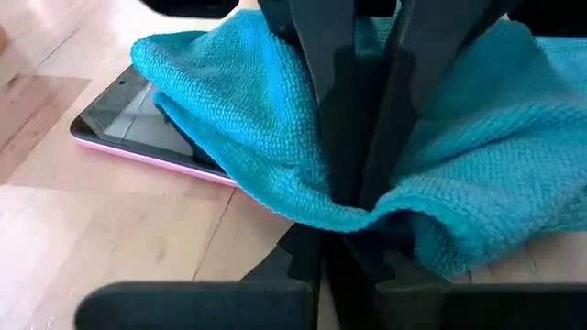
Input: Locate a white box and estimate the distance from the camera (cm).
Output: No white box in view, so I can't say.
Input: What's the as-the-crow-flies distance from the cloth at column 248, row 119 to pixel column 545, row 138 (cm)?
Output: 8.7 cm
